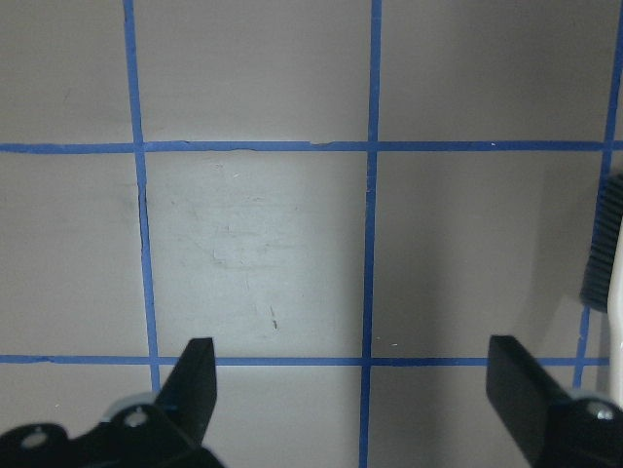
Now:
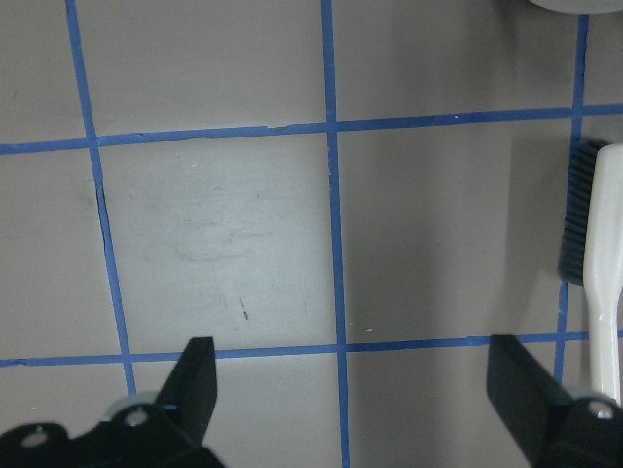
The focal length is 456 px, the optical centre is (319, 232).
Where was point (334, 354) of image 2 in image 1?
[359, 367]
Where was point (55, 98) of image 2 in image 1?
[106, 103]
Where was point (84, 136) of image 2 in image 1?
[131, 140]
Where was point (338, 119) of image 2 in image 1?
[379, 139]
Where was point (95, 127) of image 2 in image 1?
[143, 133]
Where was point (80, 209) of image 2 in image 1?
[121, 211]
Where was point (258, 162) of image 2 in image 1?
[299, 176]
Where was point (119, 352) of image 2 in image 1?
[147, 354]
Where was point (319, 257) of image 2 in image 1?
[351, 272]
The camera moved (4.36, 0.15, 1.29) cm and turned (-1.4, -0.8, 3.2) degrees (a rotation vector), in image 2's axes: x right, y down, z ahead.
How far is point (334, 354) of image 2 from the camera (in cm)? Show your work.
In image 1: (359, 367)
Lens distortion: small
With the camera's turn undone = (359, 367) rotated by (1.4, 0.8, -3.2) degrees = (372, 353)
Parallax in x = 372 - 334 = 38 px
Pixels from centre = 372 - 319 = 53 px
Depth = (focal length * move right - pixels from centre * move ahead) / parallax = (456 * 4.36 - 53 * 1.29) / 38 = (1988.16 - 68.37) / 38 = 1919.79 / 38 = 50.5 cm
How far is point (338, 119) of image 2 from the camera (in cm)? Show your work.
In image 1: (379, 139)
Lens distortion: small
With the camera's turn undone = (379, 139) rotated by (1.4, 0.8, -3.2) degrees = (380, 124)
Parallax in x = 380 - 338 = 42 px
Pixels from centre = 380 - 319 = 61 px
Depth = (focal length * move right - pixels from centre * move ahead) / parallax = (456 * 4.36 - 61 * 1.29) / 42 = (1988.16 - 78.69) / 42 = 1909.47 / 42 = 45.5 cm
